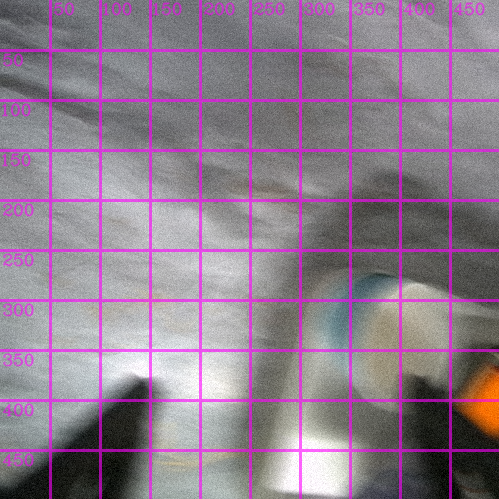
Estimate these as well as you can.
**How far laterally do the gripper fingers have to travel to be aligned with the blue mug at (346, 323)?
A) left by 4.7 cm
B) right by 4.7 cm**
B

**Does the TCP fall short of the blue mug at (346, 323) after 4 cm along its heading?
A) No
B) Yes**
B

